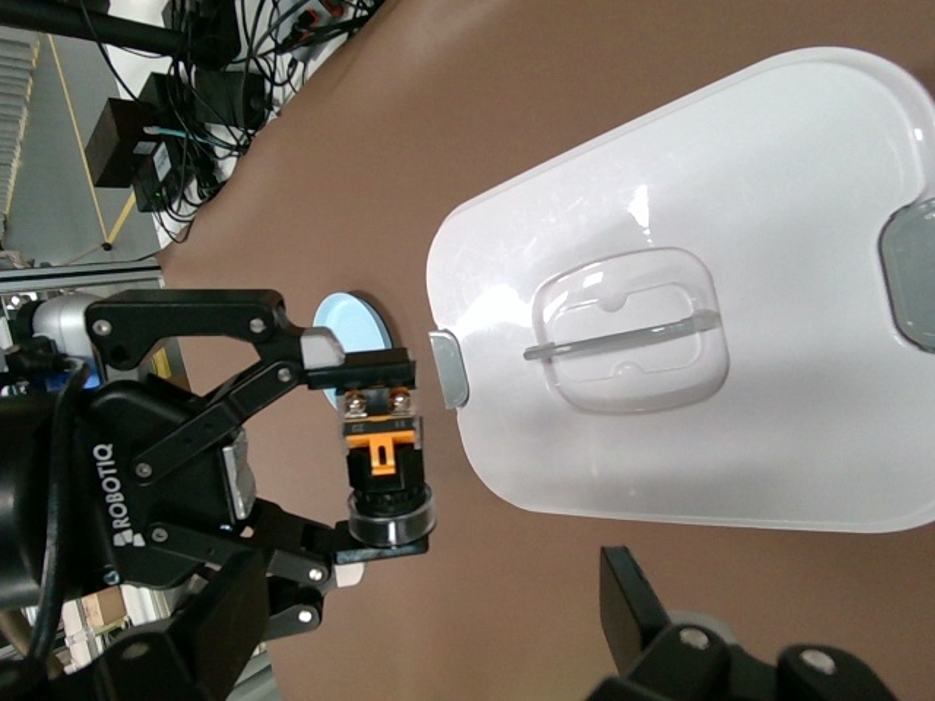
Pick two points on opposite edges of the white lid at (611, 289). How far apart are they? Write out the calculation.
True size ~ 30.0 cm
Opposite edges: (428, 289), (887, 289)
Size in pixels = 887 - 428 = 459 px
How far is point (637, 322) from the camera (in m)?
0.343
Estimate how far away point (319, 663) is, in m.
1.113
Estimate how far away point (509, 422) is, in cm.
42.6
